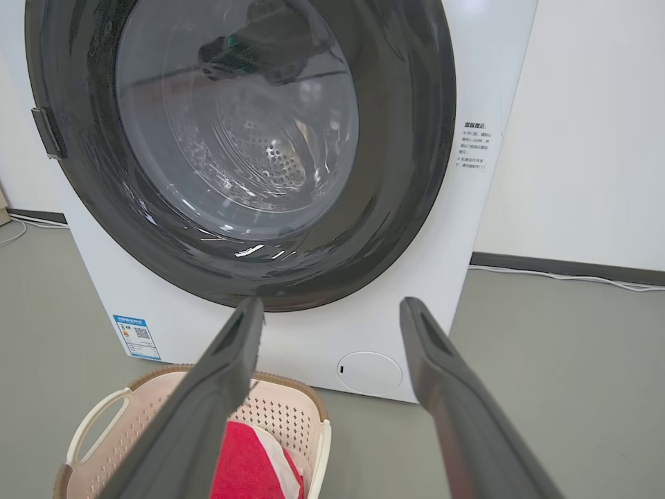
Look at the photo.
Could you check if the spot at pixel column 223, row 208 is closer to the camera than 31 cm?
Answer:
no
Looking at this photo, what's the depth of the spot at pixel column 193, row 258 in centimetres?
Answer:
47.3 cm
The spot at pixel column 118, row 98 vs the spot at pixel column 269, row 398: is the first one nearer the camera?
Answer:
yes
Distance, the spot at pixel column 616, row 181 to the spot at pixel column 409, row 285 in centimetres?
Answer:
65.1 cm
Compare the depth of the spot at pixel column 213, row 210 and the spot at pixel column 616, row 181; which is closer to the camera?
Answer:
the spot at pixel column 213, row 210
